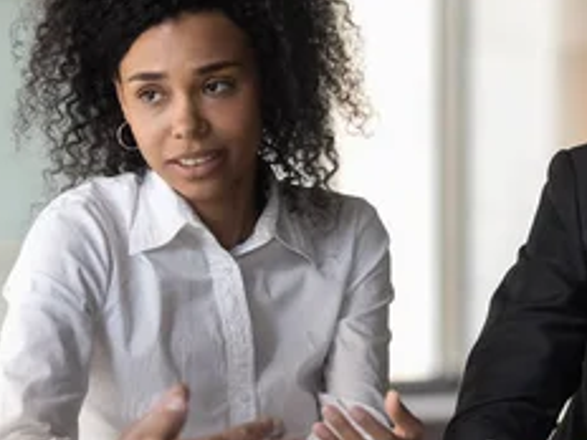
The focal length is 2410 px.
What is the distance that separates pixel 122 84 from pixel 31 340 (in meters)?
0.50

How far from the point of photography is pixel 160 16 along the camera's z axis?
11.8 feet

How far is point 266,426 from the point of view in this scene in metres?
2.61

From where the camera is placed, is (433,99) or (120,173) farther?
(433,99)

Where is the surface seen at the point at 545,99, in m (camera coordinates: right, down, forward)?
(0.60, -0.29, 5.79)

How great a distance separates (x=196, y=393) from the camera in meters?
3.50

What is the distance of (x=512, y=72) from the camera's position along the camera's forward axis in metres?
5.76

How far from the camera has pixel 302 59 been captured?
12.7 feet

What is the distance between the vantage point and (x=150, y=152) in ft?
11.5

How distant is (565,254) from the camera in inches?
137

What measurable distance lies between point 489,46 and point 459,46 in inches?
3.0

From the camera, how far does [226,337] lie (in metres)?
3.53

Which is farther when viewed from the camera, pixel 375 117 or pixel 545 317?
pixel 375 117

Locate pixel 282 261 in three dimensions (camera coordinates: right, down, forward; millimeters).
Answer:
(-17, 62, 3570)

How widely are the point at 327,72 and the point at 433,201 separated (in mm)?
1869

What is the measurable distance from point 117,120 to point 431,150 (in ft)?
6.82

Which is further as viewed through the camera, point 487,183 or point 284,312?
point 487,183

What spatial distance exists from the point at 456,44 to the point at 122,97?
2220mm

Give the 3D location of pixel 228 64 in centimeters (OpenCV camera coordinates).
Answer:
(-9, -23, 354)

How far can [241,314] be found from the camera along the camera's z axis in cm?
353

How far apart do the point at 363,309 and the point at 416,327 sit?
2.17 metres
